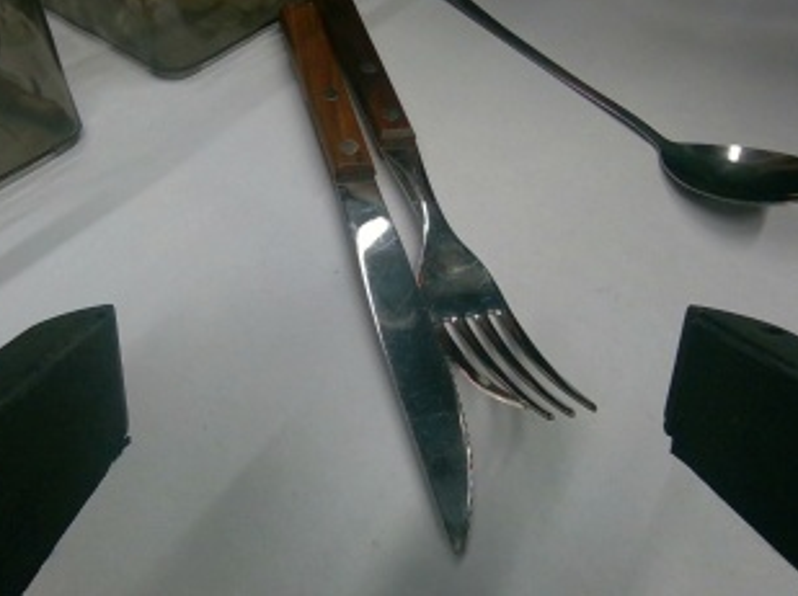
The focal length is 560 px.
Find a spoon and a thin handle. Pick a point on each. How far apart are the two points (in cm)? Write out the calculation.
Spoon: at (732, 174), depth ~ 18.3 cm
Thin handle: at (342, 138), depth ~ 18.0 cm
Offset in the image plane ~ 12.9 cm
Depth offset = 18.3 - 18.0 = 0.3 cm
Total distance = sqrt(offset in the image plane**2 + depth offset**2) = sqrt(12.9**2 + 0.3**2) = 12.9 cm
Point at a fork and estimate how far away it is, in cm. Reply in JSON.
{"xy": [494, 352], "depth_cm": 14.4}
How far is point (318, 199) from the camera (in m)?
0.177
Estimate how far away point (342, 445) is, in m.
0.131
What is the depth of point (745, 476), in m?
0.069
